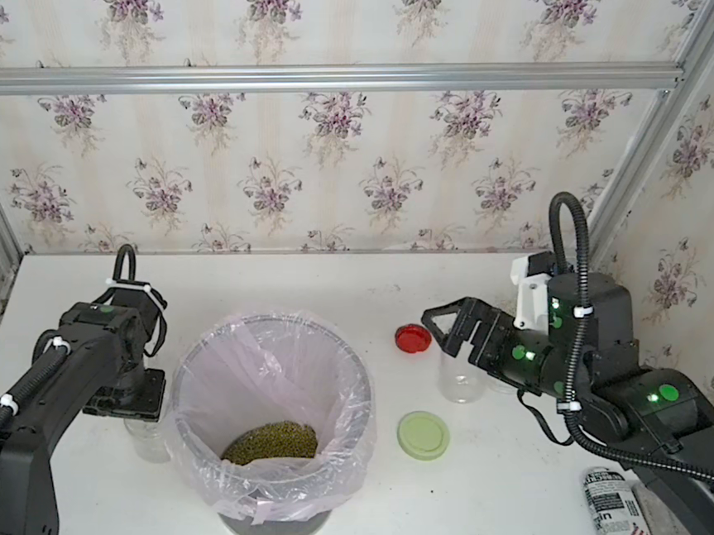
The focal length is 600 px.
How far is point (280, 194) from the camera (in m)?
1.180
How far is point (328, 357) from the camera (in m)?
0.774
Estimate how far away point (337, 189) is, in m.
1.168
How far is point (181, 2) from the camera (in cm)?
91.1
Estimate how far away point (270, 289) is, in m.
1.192
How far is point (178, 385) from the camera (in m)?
0.732
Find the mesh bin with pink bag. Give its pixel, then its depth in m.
(271, 424), 0.952 m
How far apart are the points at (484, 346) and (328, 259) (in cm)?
67.0
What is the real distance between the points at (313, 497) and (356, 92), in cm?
69.7
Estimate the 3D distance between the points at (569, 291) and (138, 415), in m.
0.545
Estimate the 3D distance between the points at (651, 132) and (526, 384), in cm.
69.6
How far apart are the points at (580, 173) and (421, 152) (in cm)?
30.6
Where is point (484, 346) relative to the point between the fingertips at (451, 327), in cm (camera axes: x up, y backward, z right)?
-1.7, 10.8, 0.5
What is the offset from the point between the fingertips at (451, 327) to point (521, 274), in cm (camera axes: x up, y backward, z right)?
6.0, 7.4, 5.7
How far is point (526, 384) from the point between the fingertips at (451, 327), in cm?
14.3
